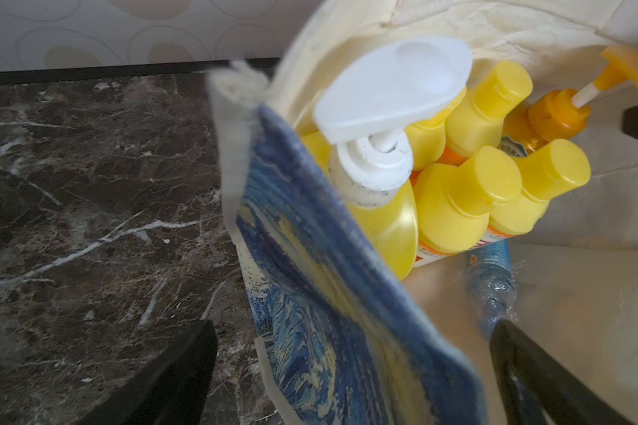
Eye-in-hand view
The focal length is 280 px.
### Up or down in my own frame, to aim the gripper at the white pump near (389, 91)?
Up.

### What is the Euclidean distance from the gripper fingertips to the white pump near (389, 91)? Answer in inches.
About 3.0 inches.

